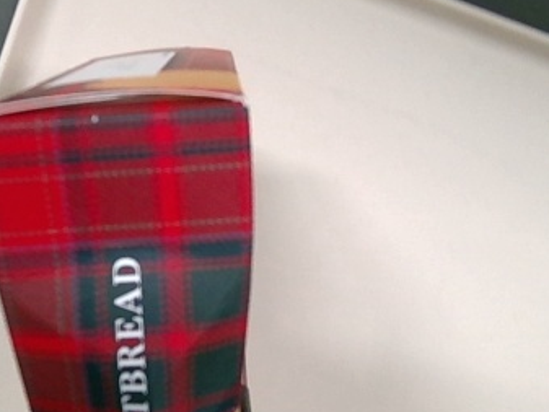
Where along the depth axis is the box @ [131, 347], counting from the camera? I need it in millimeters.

92 millimeters.

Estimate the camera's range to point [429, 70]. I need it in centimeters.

Its depth is about 27.3 centimeters.

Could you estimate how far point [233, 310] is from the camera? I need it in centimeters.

Roughly 9.5 centimeters.

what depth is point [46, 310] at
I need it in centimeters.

That's 9.0 centimeters.

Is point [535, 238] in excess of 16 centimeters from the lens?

yes

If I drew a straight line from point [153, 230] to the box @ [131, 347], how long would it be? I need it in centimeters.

Just about 1.8 centimeters.

